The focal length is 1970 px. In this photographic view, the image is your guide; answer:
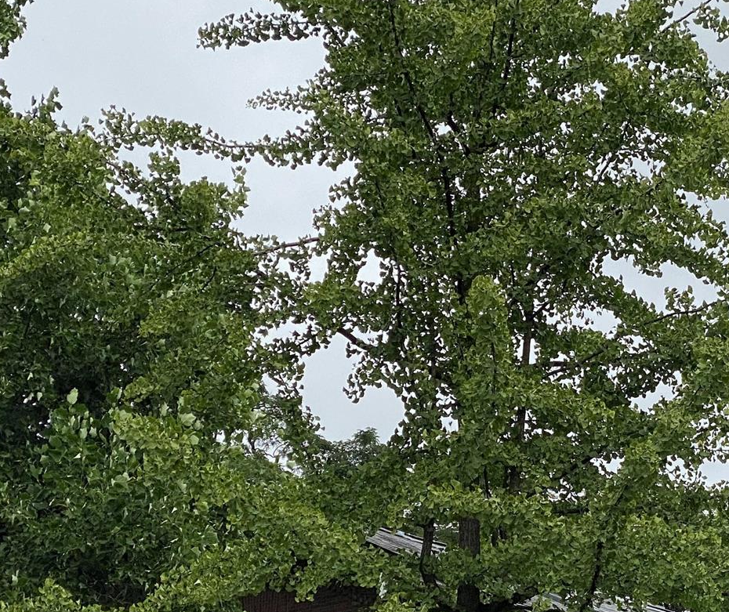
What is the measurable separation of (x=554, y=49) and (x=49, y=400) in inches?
320

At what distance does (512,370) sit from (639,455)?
143cm

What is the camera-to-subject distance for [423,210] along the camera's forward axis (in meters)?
16.9

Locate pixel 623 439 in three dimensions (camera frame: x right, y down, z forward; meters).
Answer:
(2.12, 1.09, 16.04)

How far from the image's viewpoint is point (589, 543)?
1498 cm

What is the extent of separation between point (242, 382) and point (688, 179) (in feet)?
14.1

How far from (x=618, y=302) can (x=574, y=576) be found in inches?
111

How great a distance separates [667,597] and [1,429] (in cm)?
956

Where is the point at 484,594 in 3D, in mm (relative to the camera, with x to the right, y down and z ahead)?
(1012, 2429, 16522)

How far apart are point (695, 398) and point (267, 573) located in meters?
3.85

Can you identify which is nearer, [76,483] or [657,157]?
[657,157]

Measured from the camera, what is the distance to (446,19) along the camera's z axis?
16.5m

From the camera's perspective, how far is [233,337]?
16891mm

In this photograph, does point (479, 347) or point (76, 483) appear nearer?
point (479, 347)

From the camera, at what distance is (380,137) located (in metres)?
16.6

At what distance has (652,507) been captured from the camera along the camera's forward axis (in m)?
15.6

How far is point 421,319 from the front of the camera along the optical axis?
17.3 metres

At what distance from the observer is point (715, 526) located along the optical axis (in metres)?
15.2

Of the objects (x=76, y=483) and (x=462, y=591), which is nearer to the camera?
(x=462, y=591)

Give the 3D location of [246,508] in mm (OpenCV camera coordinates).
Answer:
(-939, 1616, 15822)

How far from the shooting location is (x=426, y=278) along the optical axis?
16.9m
